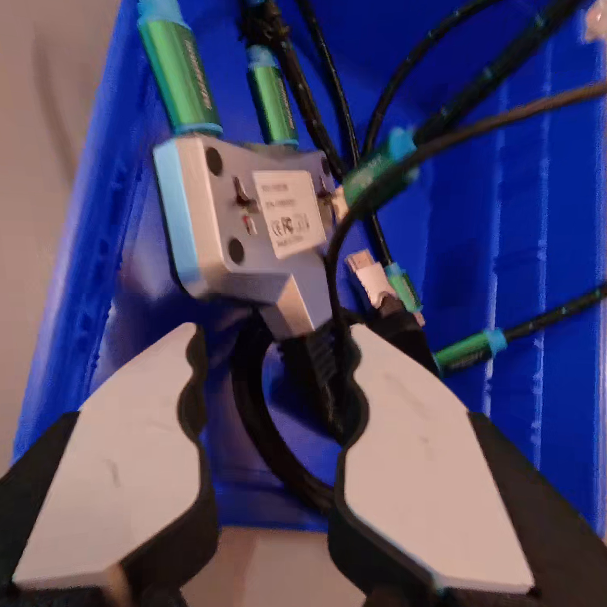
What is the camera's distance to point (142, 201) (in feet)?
0.71

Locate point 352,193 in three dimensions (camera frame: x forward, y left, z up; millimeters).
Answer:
(170, -17, 39)

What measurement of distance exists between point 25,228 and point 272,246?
125mm

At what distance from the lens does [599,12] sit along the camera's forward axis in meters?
0.48

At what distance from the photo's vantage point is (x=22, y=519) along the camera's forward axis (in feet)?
0.20

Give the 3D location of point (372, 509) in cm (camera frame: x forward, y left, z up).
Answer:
(6.8, -1.1, -3.4)

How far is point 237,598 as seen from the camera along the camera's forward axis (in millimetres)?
189

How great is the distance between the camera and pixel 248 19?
0.16m

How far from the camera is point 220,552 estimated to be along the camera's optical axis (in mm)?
191

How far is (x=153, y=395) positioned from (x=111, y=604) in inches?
1.72

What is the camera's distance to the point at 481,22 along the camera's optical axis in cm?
28.5

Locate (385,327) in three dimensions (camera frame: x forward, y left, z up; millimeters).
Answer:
(207, -37, -14)

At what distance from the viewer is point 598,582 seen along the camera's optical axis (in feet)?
0.19

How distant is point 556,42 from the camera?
28.0 cm
